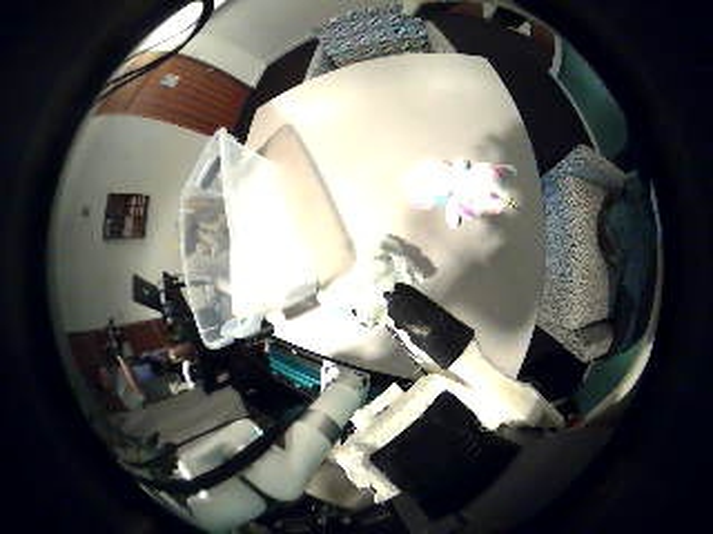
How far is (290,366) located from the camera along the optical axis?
47.5 cm

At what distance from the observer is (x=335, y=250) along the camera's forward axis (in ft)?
1.116

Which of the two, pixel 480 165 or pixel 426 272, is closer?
pixel 480 165

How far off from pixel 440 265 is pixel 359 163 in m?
0.251

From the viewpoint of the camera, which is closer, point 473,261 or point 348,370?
point 473,261

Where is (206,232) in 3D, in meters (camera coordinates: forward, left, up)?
(0.401, 0.447, 0.091)

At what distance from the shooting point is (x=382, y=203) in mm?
298

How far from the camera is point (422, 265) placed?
10.80 inches

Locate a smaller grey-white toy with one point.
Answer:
(408, 263)

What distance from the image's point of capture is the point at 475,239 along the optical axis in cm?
23.6

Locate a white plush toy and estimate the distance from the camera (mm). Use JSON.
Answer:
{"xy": [469, 190], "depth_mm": 178}

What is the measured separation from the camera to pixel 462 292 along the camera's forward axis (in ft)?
0.812

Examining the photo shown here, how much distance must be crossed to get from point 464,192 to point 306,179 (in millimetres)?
332

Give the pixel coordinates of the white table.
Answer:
[424, 112]

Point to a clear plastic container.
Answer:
(257,223)

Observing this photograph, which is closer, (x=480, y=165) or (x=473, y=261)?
(x=480, y=165)

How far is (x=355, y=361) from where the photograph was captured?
33.1 centimetres

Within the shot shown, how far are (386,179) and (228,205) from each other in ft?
0.899

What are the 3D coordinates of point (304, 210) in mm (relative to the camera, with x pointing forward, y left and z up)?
(370, 113, 121)

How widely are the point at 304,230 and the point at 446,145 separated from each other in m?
0.341

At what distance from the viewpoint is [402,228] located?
286 millimetres
